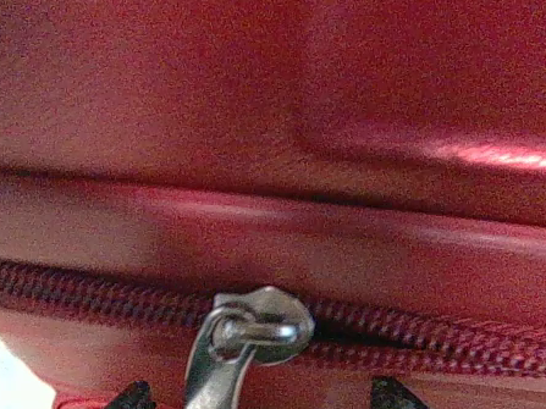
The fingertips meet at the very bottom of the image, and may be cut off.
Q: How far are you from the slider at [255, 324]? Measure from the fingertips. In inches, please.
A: about 0.7 inches
